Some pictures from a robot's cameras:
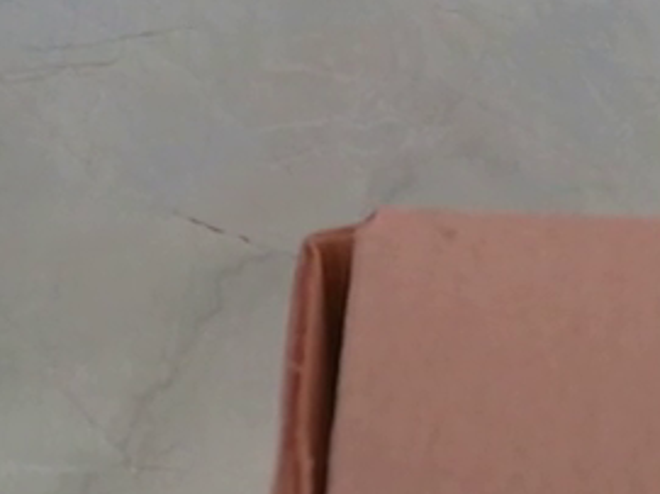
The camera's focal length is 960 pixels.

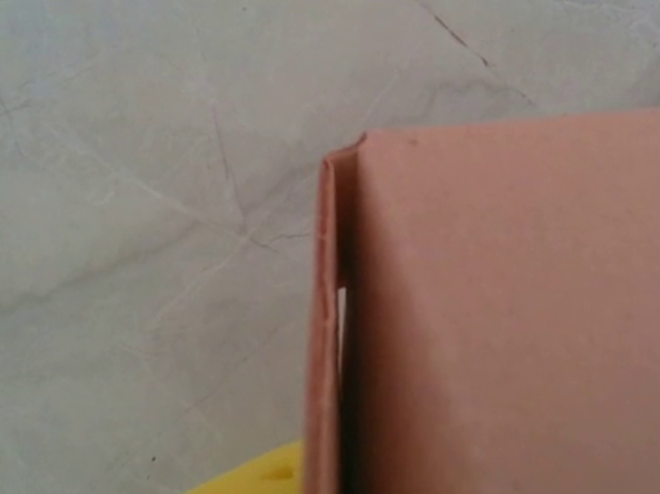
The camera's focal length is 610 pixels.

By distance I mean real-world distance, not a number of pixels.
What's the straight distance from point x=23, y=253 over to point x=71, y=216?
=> 0.5 inches
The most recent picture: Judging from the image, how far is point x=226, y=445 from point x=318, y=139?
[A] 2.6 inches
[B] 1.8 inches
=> [A]
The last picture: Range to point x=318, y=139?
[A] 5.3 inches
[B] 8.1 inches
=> [A]
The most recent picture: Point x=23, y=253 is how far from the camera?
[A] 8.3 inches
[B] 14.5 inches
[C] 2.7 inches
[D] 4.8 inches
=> [D]
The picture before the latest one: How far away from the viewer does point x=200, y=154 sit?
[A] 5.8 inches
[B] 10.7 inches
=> [B]
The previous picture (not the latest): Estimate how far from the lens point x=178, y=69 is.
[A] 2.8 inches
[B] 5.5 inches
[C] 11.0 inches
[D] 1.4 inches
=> [C]
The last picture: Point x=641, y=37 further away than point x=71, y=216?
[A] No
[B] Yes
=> [B]
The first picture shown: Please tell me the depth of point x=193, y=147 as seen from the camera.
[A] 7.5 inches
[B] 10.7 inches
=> [B]
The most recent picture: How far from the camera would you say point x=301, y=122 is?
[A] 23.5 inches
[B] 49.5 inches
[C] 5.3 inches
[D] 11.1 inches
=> [C]
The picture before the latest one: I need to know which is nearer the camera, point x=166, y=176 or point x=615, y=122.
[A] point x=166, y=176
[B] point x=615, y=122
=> [A]
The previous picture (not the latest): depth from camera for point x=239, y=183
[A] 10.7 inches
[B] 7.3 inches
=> [A]
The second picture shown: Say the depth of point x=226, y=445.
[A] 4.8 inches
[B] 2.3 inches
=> [A]
